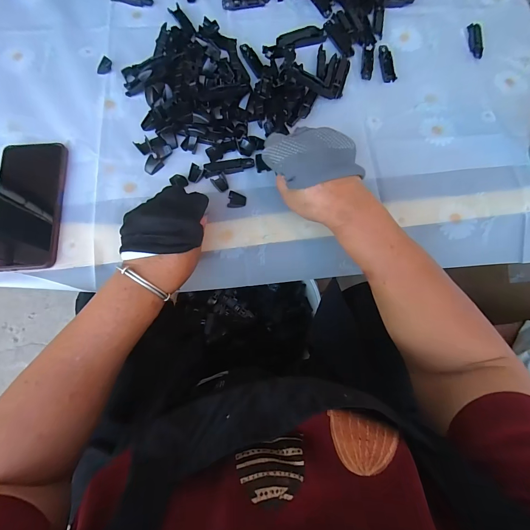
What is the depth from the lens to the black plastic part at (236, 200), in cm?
38.0
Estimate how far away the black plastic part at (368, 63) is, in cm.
44.0
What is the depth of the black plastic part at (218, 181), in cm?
38.9
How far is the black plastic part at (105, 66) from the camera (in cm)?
43.1
